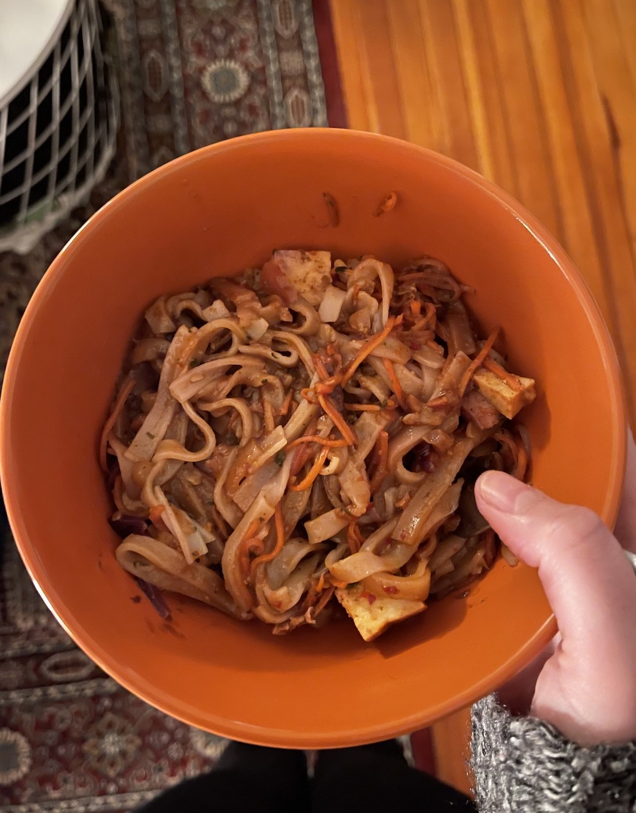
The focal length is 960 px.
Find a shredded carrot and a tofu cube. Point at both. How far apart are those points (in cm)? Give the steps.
Shredded carrot: at (114, 419), depth ≈ 27.2 cm
Tofu cube: at (375, 610), depth ≈ 25.7 cm
Difference in the image plane ≈ 8.9 cm
Depth difference = 27.2 - 25.7 = 1.5 cm
Straight-line distance = √(difference in the image plane² + depth difference²) = √(8.9² + 1.5²) = 9.0 cm
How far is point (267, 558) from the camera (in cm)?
26.4
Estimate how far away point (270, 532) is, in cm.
27.1
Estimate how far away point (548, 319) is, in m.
0.256
